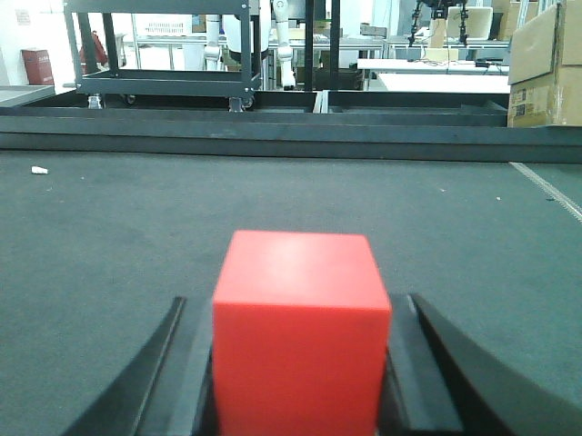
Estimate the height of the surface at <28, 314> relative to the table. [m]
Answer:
Its height is 0.000 m.
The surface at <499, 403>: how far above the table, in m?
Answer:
It's 0.262 m up.
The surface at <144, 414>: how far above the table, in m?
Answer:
It's 0.257 m up.
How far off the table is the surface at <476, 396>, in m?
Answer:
It's 0.260 m up.
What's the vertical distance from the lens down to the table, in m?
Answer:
It's 0.318 m up.
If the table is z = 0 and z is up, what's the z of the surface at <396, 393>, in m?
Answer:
It's 0.253 m up.
